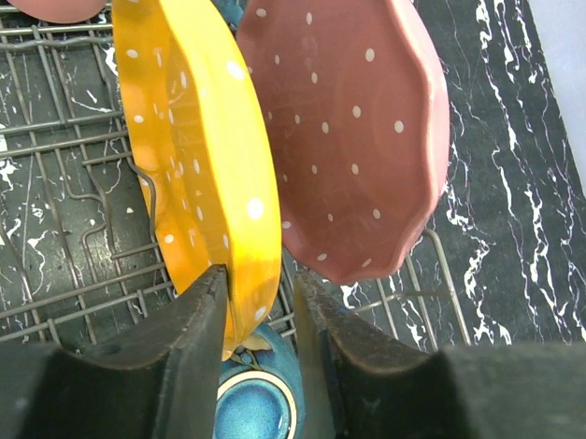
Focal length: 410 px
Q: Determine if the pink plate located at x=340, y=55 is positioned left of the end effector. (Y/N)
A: N
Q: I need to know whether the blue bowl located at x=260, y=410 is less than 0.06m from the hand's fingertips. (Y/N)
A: N
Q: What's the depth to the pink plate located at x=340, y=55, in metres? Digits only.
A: 0.207
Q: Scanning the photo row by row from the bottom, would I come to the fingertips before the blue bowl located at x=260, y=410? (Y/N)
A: N
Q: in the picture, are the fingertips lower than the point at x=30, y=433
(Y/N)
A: N
